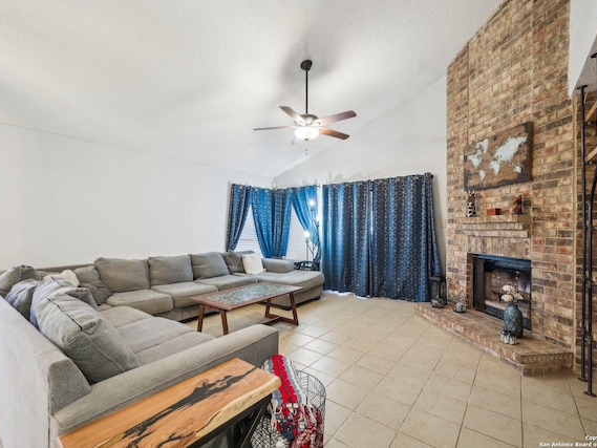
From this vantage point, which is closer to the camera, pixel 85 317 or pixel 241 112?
pixel 85 317

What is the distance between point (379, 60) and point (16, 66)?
3.66m

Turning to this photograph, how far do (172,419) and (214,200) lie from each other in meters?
4.52

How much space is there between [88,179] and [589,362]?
17.6 feet

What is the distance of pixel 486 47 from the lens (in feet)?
11.2

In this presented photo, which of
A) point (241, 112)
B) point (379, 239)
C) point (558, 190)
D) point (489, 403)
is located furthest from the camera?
point (379, 239)

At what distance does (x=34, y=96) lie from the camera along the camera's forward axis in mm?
2656

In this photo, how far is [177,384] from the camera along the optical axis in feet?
3.84

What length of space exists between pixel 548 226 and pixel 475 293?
1309 millimetres

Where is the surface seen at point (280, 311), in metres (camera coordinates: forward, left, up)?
(4.16, 0.27, -1.30)

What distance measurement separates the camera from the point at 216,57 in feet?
9.09

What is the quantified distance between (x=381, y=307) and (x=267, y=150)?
10.8 feet

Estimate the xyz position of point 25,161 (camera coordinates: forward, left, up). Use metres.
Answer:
(3.09, 3.09, 0.71)

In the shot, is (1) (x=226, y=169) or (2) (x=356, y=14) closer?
(2) (x=356, y=14)

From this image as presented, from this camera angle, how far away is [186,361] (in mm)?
1273

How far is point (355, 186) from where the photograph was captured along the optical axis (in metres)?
5.19

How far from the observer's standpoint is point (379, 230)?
495cm

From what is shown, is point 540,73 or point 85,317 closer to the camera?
point 85,317

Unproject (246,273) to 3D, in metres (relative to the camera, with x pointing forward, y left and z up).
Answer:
(4.98, 0.95, -0.88)

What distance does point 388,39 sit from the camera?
10.4 ft

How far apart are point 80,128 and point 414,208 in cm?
478

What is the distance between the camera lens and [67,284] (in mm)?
1891

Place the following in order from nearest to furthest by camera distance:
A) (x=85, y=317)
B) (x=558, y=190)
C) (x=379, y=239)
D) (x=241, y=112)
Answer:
(x=85, y=317) → (x=558, y=190) → (x=241, y=112) → (x=379, y=239)
